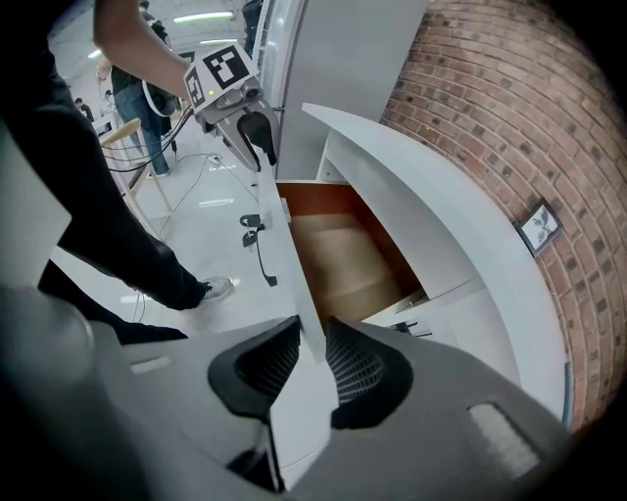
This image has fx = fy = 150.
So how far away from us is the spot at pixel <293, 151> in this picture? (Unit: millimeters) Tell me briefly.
Estimated at 587 mm.

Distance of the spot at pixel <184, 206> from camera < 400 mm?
No.

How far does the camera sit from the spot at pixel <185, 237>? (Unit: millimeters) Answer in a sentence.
I'd estimate 746 mm.

